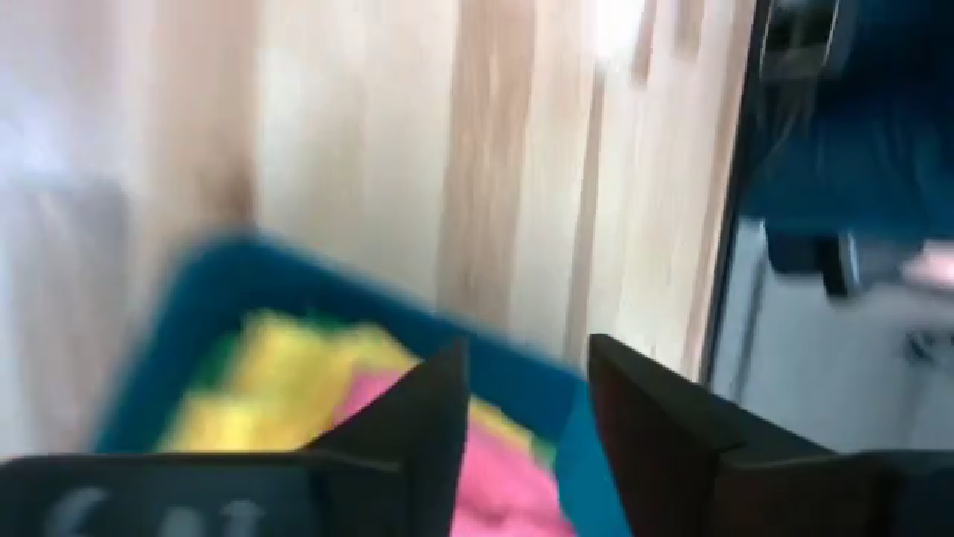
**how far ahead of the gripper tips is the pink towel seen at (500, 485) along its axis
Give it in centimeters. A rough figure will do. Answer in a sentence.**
The gripper's remaining advance to be level with the pink towel seen at (500, 485) is 6cm.

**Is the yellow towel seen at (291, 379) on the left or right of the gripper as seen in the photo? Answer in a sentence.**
Compared with the jaws, the yellow towel seen at (291, 379) is off to the left.

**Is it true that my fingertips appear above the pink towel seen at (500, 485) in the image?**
Yes.

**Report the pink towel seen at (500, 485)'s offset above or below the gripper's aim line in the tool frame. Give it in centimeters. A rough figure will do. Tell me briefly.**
You'd move 10cm down.

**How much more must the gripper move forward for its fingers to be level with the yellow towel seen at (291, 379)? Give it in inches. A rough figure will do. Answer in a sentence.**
The approach depth from the fingertips to the yellow towel seen at (291, 379) is about 2in.

